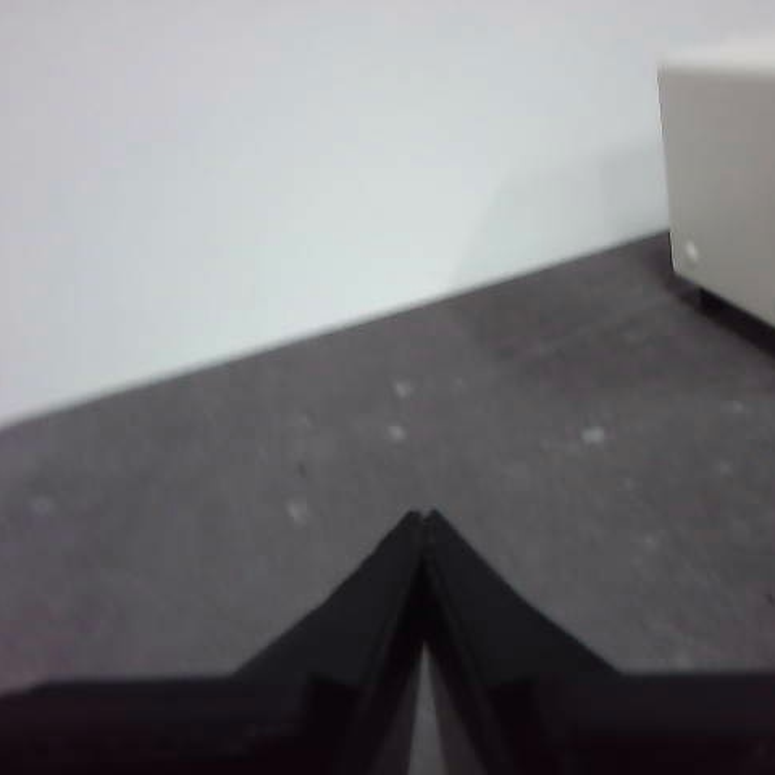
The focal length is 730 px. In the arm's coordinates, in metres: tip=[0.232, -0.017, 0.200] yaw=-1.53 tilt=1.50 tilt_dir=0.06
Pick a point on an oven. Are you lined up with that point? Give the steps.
Oven: at (774, 178)
Where the gripper would land if lowered vertically: below the image
Gap right in the image ≈ 0.214 m
Gap up in the image ≈ 0.374 m
Image right, in the arm's axes = (cos(yaw), sin(yaw)) = (cos(-1.53), sin(-1.53)) = (0.041, -0.999)
Image up, in the arm's axes = (-sin(yaw), cos(yaw)) = (0.999, 0.041)
Move = gap right × image right + gap up × image up = 0.214 × (0.041, -0.999) + 0.374 × (0.999, 0.041) = (0.382, -0.198) m
Target = tip + move = (0.232, -0.017) + (0.382, -0.198) = (0.614, -0.215) m
Distance to move = √(0.382² + (-0.198)²) = 0.430 m
Lined up (within 0.02 m)? 0.430 ≥ 0.02, so no
